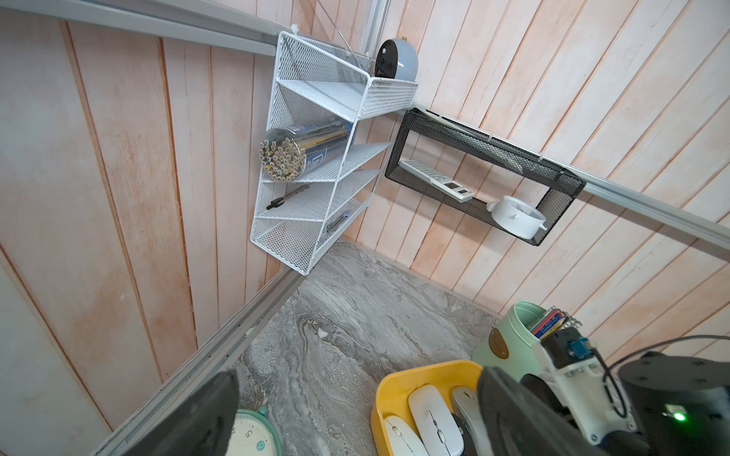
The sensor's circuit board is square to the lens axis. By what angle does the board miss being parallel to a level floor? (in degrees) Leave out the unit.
58
